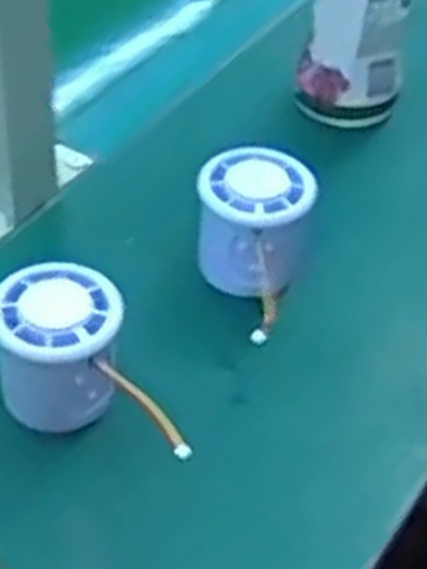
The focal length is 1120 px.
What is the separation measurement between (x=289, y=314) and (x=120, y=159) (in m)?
0.150

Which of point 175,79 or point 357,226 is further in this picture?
point 175,79

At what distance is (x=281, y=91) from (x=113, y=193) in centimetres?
13.0

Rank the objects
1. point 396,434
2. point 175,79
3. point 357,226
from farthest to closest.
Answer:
point 175,79 → point 357,226 → point 396,434

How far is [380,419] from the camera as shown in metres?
0.538

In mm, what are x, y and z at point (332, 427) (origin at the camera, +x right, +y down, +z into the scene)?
(56, 67, 532)

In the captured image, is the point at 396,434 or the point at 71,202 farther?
the point at 71,202

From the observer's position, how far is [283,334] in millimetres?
545

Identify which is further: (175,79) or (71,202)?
(175,79)

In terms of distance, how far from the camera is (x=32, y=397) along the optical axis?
503 mm

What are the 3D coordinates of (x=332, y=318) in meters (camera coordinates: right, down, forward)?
(0.058, 0.017, 0.557)

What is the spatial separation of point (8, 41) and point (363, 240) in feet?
0.678

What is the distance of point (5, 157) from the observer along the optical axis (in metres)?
0.568

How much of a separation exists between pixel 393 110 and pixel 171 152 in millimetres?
140

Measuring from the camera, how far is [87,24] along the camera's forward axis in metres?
1.713

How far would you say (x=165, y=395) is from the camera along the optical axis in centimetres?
53.2

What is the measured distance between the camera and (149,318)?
557 mm

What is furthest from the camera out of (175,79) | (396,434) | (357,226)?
(175,79)

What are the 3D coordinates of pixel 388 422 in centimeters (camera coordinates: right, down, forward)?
(8.3, 6.5, 53.8)

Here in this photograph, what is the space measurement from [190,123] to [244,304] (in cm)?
13.5

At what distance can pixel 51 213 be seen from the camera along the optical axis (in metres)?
0.610

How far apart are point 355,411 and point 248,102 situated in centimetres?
21.5

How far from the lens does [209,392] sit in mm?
534
